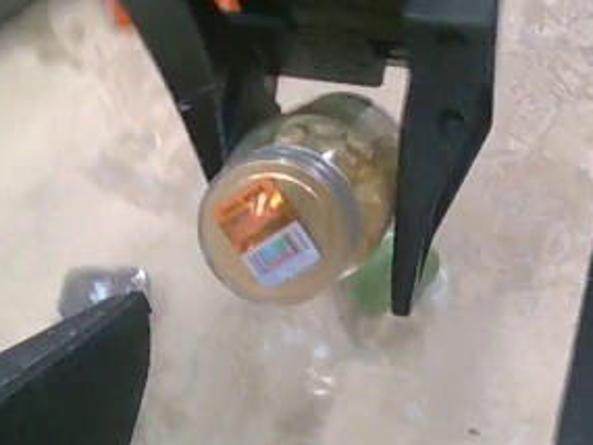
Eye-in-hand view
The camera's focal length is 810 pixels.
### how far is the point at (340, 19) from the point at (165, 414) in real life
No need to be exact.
Approximately 24 centimeters.

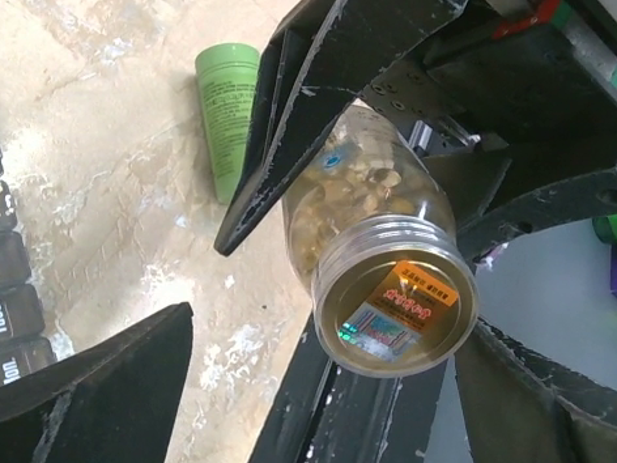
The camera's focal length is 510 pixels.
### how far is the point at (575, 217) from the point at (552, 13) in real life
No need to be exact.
Approximately 6 centimeters.

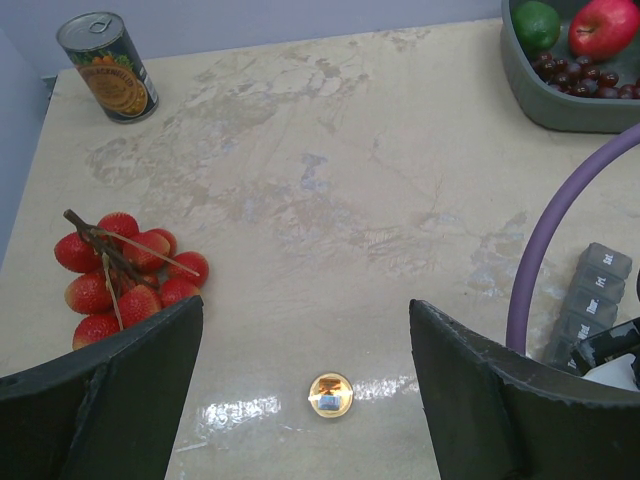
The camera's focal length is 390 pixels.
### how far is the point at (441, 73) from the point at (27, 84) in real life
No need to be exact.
Approximately 59 centimeters.

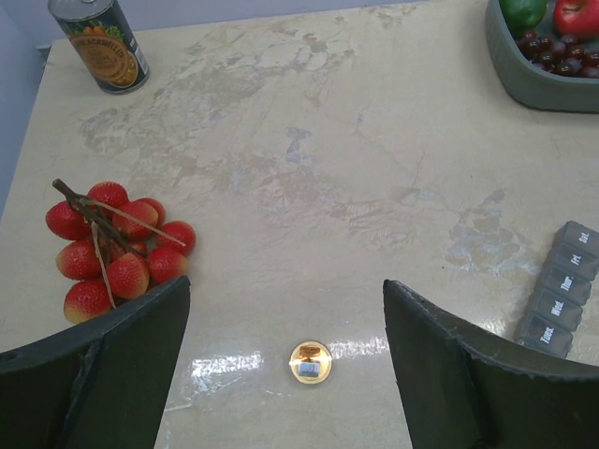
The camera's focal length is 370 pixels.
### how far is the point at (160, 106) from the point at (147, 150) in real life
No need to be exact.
Approximately 7 centimeters.

